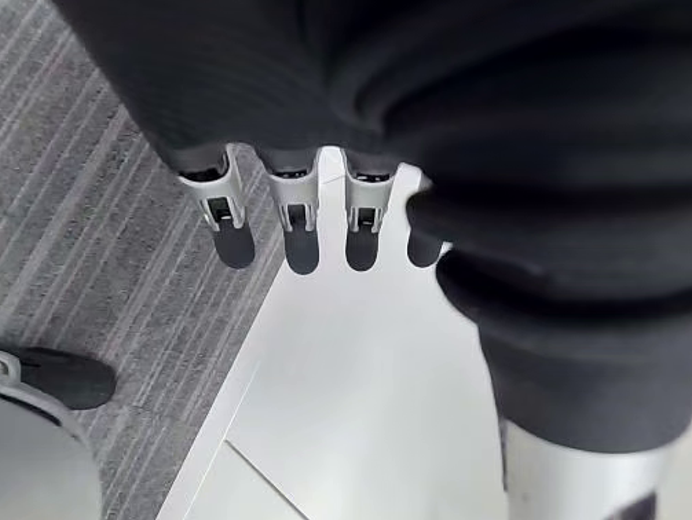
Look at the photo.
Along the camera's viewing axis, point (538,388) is 56 mm out.
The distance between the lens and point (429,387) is 333 mm.
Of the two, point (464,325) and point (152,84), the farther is point (464,325).
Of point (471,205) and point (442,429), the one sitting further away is point (442,429).
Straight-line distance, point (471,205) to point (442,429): 292 mm.
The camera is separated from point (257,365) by 536 mm.
